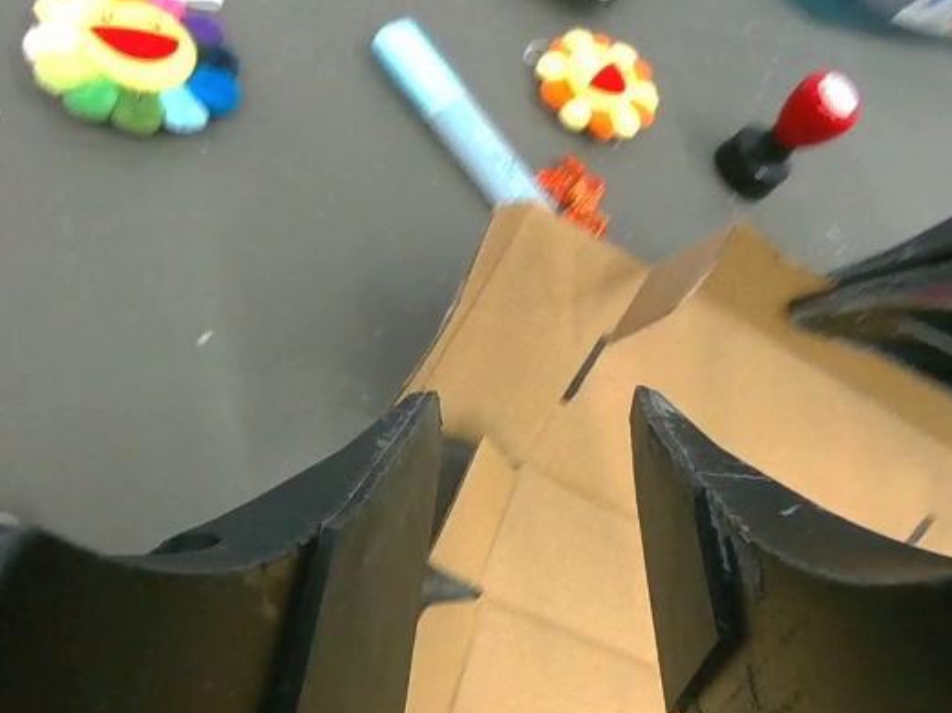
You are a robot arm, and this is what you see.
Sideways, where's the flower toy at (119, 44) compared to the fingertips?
Roughly 15.1 cm to the left for the flower toy at (119, 44).

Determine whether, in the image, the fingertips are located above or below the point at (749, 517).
The fingertips appear above the point at (749, 517) in the image.

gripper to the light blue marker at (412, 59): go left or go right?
Left for the light blue marker at (412, 59).

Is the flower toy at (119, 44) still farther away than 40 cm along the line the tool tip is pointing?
no

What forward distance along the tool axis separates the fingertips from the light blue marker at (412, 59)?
Still 21.5 cm.

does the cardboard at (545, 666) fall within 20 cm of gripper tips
yes

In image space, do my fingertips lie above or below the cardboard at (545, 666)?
In the picture, the fingertips are above the cardboard at (545, 666).

